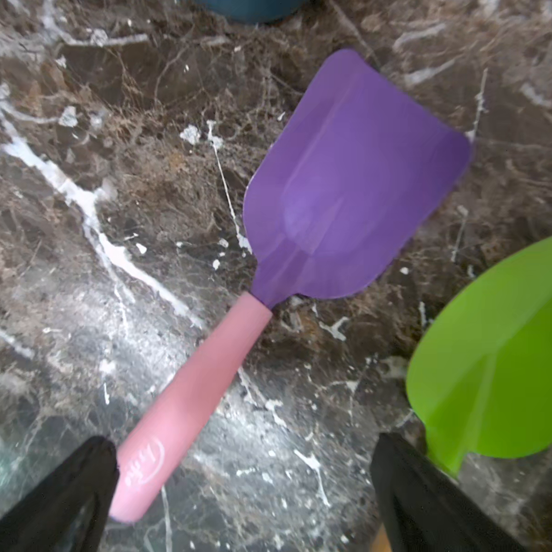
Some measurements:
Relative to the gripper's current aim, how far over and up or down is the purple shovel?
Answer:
5.1 centimeters right; 6.8 centimeters up.
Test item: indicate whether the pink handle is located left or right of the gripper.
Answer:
Left.
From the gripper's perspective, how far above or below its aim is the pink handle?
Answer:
2.8 centimeters down.
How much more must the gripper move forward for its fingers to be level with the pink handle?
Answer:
1.9 centimeters.
